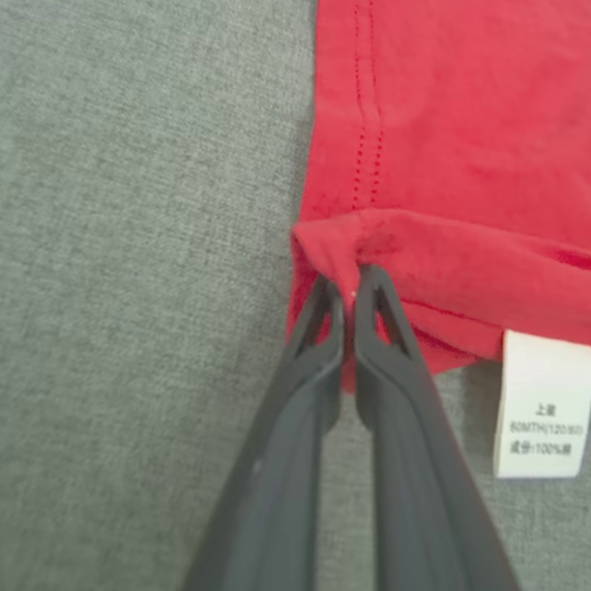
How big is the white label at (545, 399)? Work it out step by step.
Physical size ≈ 3.1 cm
Opposite edges: (538, 478), (551, 340)
Size in the image = √((551 − 538)² + (478 − 340)²) = 139 px
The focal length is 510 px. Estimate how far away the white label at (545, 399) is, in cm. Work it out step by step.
Depth = focal length × physical size / size in the image = 510 × 3.1 / 139 = 11.4 cm
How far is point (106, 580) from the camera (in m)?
0.085
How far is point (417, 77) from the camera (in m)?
0.149
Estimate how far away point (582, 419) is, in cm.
11.8
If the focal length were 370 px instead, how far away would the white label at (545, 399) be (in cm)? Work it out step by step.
Depth = focal length × physical size / size in the image = 370 × 3.1 / 139 = 8.3 cm
